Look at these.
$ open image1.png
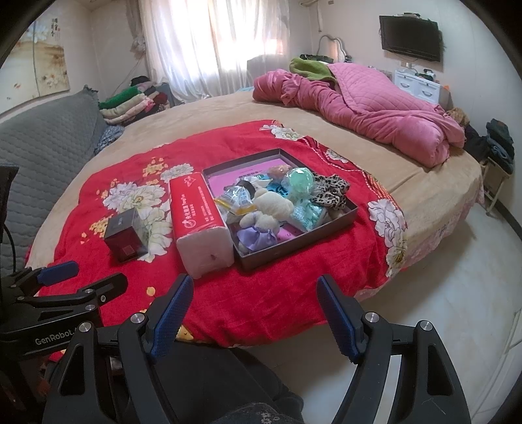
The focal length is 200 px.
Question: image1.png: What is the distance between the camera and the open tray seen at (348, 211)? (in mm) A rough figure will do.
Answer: 350mm

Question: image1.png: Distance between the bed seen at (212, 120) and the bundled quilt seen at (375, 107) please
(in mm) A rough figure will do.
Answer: 791mm

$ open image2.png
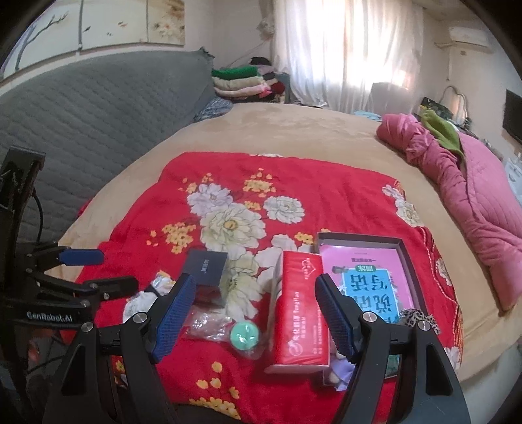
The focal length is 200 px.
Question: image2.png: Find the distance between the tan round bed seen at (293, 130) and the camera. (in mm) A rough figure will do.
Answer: 1007mm

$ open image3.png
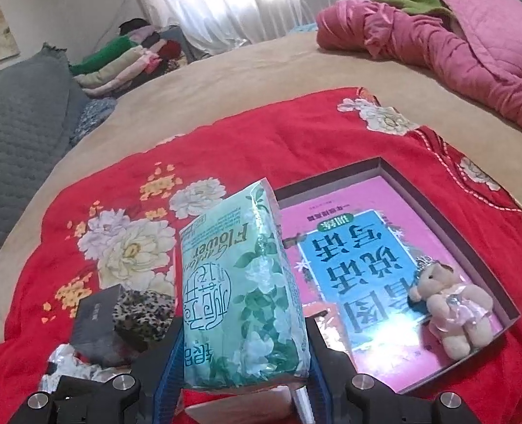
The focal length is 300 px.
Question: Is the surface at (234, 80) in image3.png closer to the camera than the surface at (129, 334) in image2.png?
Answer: No

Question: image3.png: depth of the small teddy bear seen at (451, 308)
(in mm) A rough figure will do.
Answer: 213mm

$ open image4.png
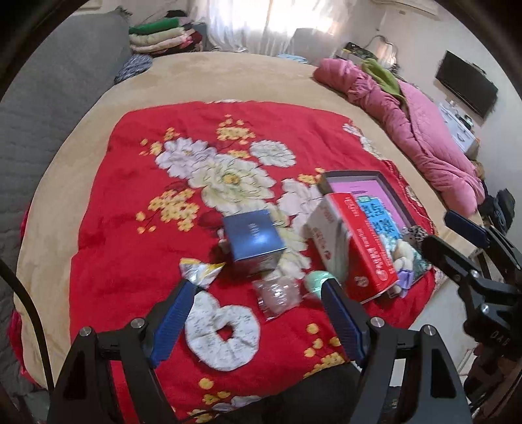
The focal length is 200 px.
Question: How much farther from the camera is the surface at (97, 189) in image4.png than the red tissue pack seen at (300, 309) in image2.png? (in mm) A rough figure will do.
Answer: 66mm

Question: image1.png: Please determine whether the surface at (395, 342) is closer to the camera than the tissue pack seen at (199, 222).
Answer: Yes

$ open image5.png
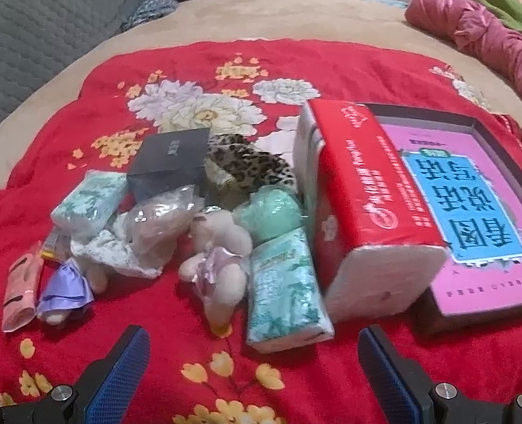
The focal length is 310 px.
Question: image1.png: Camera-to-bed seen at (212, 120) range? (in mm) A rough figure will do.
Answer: 946mm

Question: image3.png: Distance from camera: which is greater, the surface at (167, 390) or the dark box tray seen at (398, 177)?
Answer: The dark box tray seen at (398, 177)

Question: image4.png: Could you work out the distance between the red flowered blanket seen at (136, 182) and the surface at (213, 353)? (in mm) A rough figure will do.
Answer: 348mm

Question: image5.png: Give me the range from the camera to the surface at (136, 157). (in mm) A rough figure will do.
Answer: 272mm

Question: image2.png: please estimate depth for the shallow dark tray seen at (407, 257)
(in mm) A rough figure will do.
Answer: 358mm

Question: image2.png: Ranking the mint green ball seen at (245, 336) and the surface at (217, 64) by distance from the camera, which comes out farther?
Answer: The surface at (217, 64)

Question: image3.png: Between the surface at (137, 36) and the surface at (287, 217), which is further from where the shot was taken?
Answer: The surface at (137, 36)

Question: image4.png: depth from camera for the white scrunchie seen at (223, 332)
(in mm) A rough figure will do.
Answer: 234mm

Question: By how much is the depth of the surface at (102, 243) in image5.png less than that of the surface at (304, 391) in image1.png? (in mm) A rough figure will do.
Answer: 292mm

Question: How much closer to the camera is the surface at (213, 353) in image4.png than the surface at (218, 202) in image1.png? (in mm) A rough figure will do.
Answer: 108mm

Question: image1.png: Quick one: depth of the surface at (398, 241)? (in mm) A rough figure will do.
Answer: 333mm

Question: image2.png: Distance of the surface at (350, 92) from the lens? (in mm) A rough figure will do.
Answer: 2063mm

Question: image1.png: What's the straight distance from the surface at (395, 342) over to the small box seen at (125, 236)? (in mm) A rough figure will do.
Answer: 405mm

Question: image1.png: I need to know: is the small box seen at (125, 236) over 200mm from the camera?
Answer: Yes

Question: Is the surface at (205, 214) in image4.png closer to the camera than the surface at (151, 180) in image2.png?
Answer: Yes

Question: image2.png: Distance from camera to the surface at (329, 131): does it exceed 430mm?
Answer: Yes

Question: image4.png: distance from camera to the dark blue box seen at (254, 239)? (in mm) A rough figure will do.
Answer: 274mm

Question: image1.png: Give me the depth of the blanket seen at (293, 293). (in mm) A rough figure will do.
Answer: 275mm

